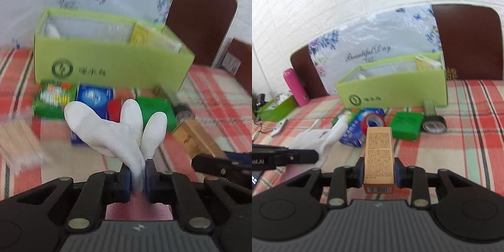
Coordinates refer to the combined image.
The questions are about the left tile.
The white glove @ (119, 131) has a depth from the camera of 0.151 metres.
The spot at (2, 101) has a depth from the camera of 0.273 metres.
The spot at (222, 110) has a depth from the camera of 0.419 metres.
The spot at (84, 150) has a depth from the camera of 0.260 metres.
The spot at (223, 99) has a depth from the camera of 0.450 metres.
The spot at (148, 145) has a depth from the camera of 0.151 metres.
